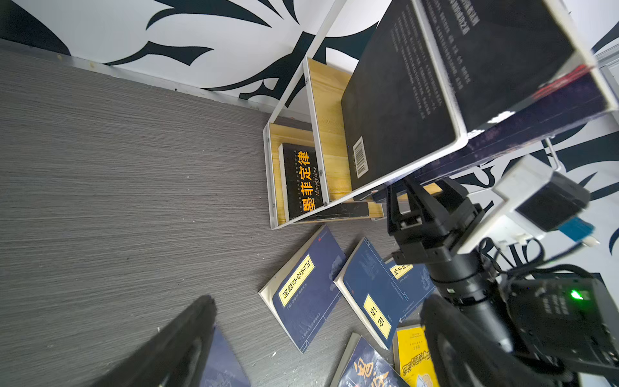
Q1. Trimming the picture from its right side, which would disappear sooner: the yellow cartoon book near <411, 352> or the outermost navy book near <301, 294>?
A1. The yellow cartoon book.

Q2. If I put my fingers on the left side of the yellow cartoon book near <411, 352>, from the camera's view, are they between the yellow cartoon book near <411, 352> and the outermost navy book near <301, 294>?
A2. Yes.

